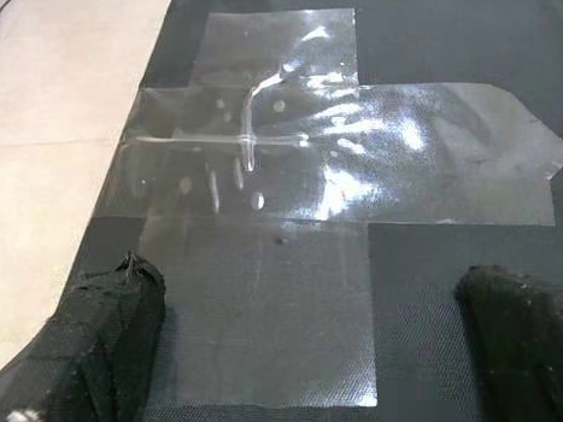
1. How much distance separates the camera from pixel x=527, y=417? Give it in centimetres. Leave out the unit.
7.5
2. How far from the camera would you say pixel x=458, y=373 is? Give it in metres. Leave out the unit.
0.103
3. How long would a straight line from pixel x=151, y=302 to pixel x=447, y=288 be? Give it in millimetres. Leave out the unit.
68
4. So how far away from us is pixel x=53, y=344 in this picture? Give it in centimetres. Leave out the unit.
6.5
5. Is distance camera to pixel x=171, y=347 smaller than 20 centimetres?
yes
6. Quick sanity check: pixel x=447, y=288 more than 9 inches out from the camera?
no
